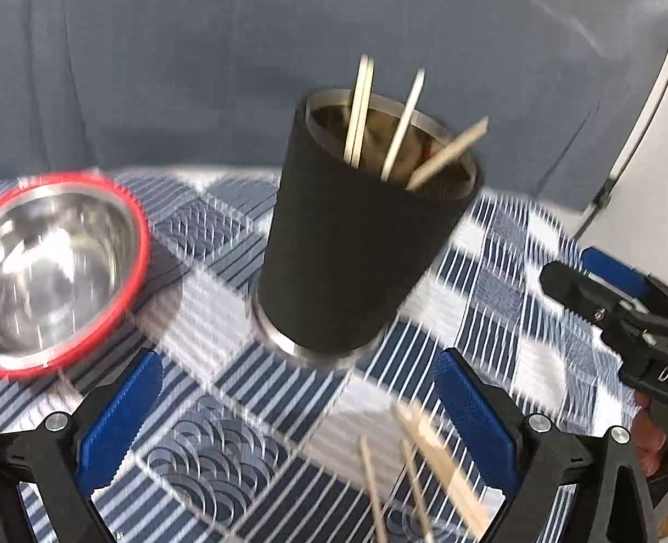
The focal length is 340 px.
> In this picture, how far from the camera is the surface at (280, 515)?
16.8 centimeters.
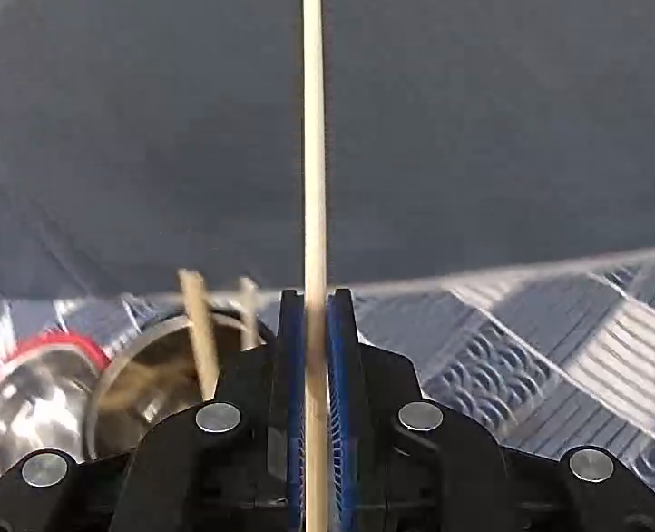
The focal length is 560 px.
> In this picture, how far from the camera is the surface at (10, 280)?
58.1 centimeters.
